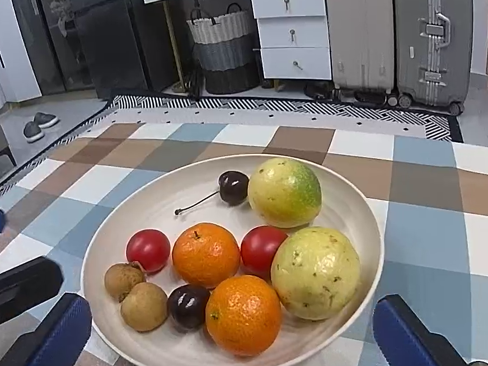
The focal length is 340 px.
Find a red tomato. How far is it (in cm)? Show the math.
Location: (149, 246)
Edge pixels: (140, 263), (160, 231)
Size in the image = sqrt((160 - 140)**2 + (263 - 231)**2) = 38 px
Real size ~ 2.7 cm
Distance from the camera = focal length * real size / size in the image = 340 * 2.7 / 38 = 24.2 cm
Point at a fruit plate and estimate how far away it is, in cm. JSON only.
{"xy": [170, 352], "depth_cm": 18.5}
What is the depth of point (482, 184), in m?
0.256
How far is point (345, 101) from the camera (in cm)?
159.7
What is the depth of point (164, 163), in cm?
37.5
